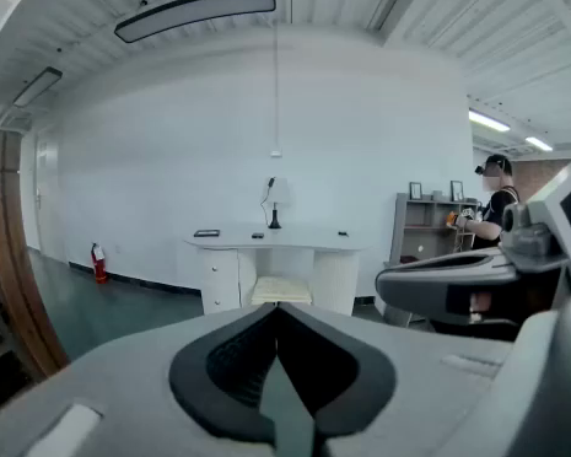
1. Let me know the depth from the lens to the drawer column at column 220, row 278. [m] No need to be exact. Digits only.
1.1
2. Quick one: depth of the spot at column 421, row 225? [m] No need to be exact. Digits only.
1.5
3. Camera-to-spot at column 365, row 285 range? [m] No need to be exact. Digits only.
1.7
